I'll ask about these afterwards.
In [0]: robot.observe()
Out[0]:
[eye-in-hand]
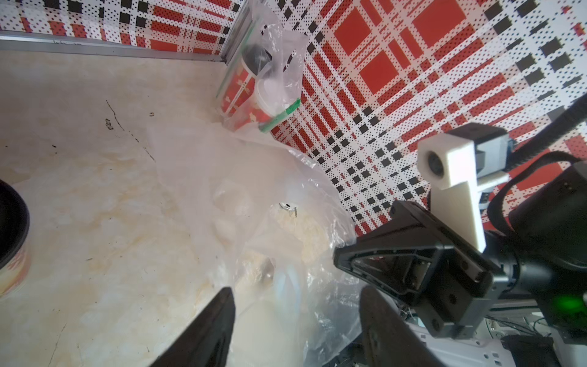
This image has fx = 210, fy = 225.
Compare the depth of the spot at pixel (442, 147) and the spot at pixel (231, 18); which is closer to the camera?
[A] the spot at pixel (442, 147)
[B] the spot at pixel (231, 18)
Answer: A
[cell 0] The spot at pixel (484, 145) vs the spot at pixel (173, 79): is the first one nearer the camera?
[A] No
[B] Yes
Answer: B
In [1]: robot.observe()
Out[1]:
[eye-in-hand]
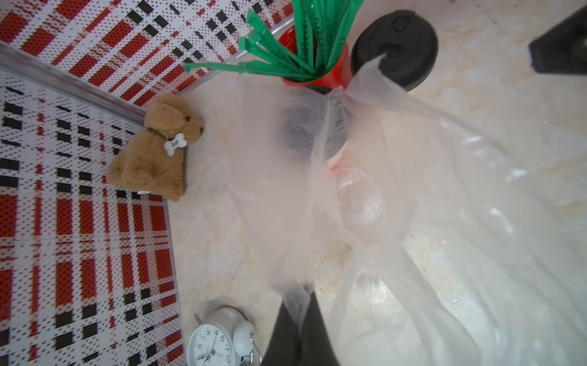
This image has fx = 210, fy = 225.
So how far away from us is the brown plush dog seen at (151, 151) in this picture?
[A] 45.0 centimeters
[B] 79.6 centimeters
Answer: A
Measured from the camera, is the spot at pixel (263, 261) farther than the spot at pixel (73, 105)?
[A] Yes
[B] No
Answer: B
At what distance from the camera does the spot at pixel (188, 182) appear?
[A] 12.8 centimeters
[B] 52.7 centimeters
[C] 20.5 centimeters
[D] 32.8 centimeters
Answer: B
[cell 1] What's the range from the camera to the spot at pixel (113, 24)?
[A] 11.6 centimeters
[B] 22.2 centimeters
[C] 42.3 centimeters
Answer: C
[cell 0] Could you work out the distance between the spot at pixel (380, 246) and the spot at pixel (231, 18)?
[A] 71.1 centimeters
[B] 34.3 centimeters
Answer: A
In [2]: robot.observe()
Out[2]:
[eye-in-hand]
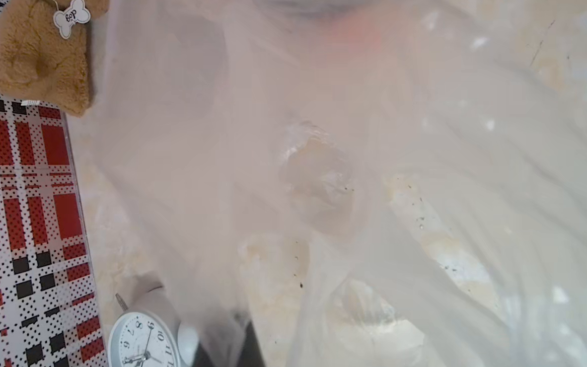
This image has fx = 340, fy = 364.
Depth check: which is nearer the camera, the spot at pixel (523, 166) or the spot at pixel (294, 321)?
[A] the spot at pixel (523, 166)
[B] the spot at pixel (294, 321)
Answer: A
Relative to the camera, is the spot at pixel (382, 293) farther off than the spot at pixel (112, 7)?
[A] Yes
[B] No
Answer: B
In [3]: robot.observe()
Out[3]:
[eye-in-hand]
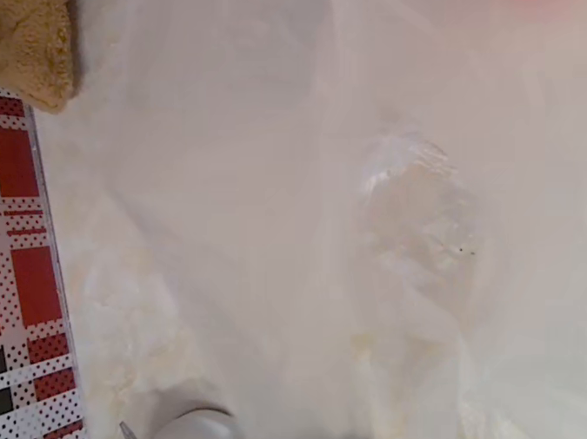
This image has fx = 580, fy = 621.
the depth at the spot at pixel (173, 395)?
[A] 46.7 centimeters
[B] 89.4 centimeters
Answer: A
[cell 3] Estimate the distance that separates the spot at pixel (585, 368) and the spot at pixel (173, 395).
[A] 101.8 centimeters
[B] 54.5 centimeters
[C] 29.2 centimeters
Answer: C
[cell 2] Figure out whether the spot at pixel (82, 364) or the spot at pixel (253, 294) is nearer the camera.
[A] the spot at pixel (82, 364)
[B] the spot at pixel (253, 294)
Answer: B
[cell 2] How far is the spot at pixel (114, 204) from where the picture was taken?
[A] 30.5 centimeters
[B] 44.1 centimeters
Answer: B
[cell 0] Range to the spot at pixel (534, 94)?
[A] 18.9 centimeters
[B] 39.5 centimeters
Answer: B
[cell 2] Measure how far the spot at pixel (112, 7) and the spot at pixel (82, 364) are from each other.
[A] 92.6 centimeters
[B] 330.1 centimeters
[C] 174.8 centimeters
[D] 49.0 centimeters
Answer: D
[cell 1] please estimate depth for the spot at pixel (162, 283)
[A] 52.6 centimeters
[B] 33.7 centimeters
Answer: A
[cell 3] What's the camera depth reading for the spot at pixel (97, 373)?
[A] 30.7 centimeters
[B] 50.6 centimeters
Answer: B
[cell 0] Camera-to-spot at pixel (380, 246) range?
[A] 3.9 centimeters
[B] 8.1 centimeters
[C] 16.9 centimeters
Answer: C
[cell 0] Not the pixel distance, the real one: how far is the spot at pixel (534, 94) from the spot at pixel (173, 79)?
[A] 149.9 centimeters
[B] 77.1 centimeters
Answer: B
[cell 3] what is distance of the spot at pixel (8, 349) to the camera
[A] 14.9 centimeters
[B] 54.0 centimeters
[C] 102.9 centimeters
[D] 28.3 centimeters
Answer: B
